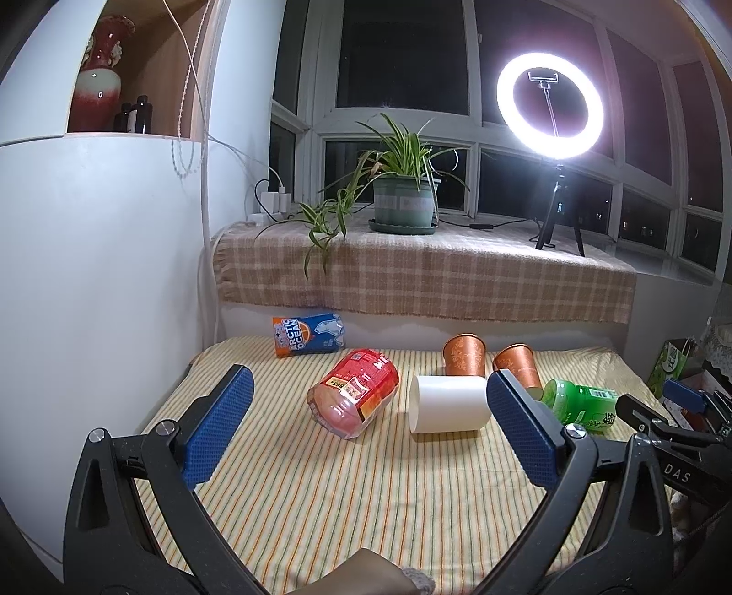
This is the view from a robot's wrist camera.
### A bar sliding in from the right side of the image would reach which one last, the red cup at x=354, y=393 or the green cup at x=583, y=405?
the red cup

### So that the arms' paths don't cross, which object should the left-hand arm in the image handle, the white cup at x=448, y=403 or the green cup at x=583, y=405?
the white cup

